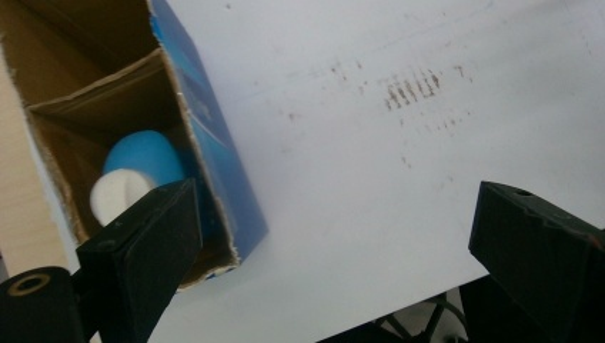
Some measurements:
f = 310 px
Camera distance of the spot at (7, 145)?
37.8cm

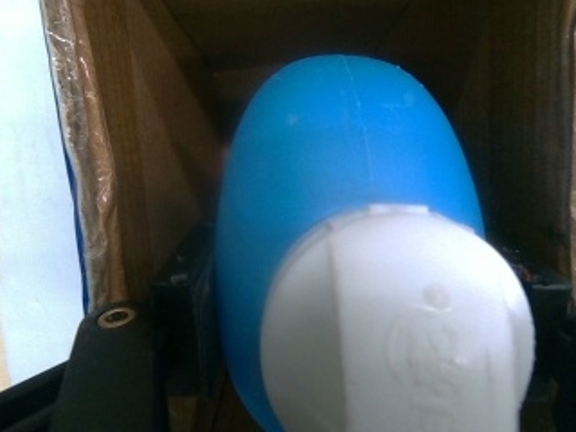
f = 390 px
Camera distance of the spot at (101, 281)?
7.3cm

